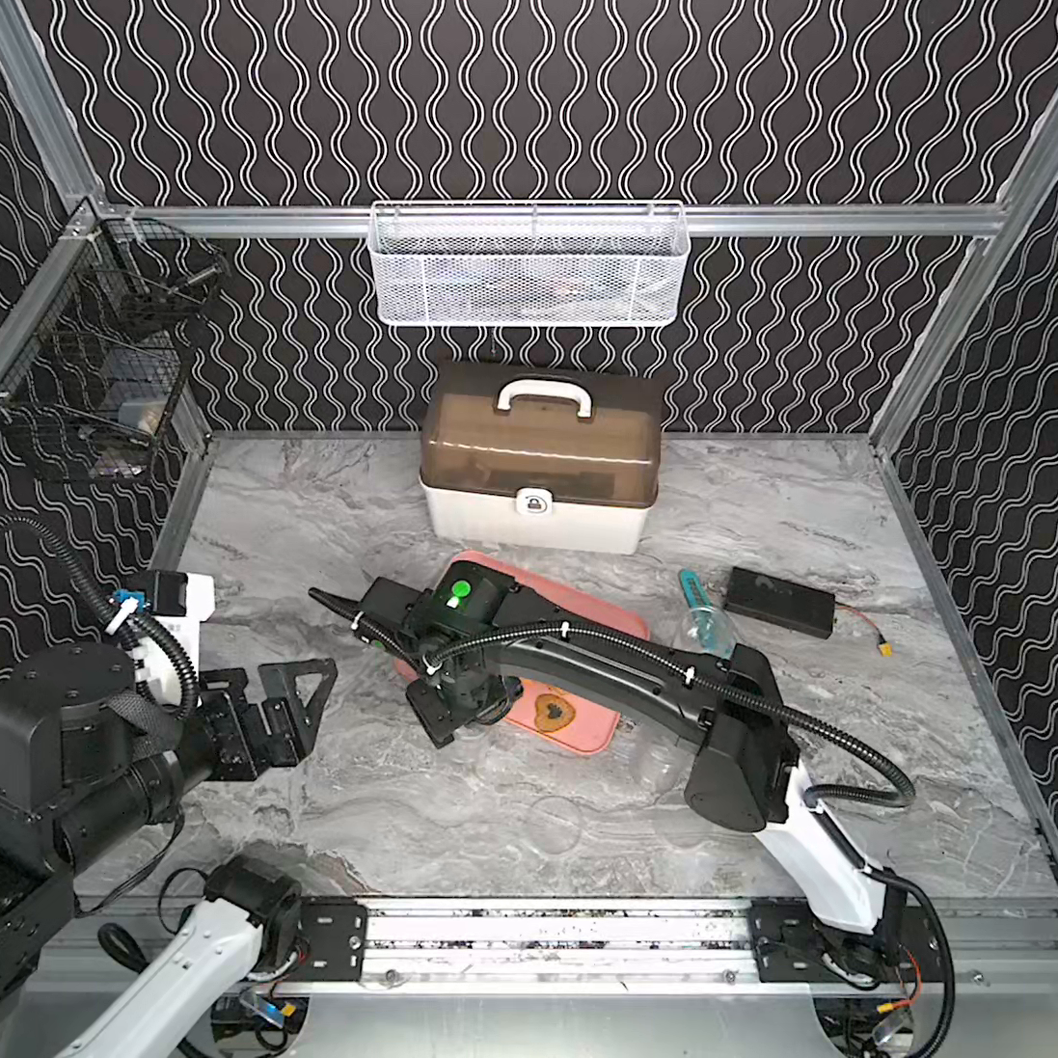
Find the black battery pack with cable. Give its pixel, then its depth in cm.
(799, 607), 100.2 cm
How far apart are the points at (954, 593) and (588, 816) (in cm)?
67.5
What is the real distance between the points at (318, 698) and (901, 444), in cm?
111.3
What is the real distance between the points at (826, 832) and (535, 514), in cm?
50.8
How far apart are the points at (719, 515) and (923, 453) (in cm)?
34.9
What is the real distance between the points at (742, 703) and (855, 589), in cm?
57.5
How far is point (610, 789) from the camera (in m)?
0.86
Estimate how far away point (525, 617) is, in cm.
56.5
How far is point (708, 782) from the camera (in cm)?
50.7
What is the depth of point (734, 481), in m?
1.17
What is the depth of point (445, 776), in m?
0.87
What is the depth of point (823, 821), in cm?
58.0
